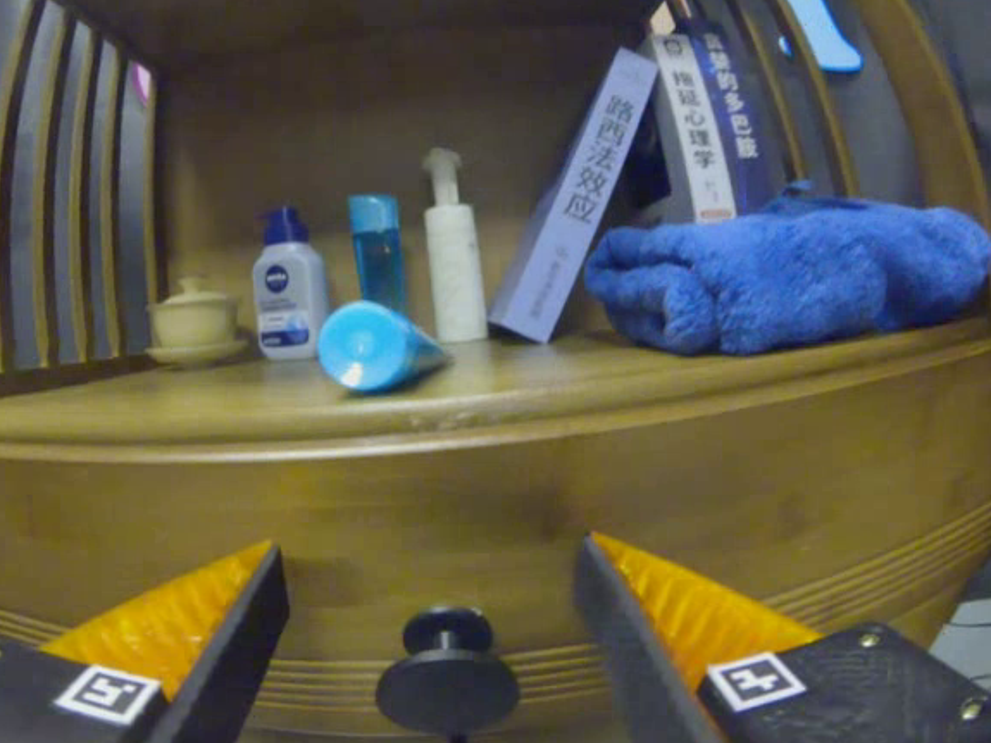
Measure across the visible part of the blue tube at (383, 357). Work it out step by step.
Real size ≈ 3.8 cm
Opposite edges: (328, 321), (414, 378)
Size in the image = √((414 - 328)² + (378 - 321)²) = 103 px
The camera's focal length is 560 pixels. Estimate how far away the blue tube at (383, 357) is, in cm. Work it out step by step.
Distance from the camera = focal length × real size / size in the image = 560 × 3.8 / 103 = 20.7 cm
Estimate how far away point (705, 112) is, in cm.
34.9
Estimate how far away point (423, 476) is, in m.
0.15
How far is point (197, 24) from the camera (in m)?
0.44
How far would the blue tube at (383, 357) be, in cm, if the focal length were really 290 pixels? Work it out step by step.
Distance from the camera = focal length × real size / size in the image = 290 × 3.8 / 103 = 10.7 cm
